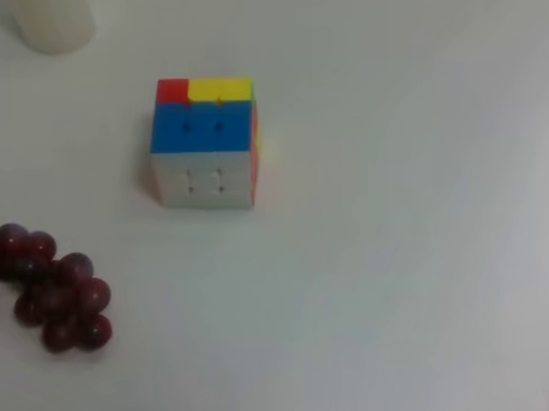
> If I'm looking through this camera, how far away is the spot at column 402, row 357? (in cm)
37 centimetres
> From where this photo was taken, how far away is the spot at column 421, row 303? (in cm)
39 centimetres
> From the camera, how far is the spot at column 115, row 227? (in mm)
427 millimetres
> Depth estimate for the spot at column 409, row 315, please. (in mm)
384 millimetres
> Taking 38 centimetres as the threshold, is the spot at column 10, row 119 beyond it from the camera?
yes
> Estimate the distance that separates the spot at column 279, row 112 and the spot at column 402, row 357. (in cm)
18 centimetres
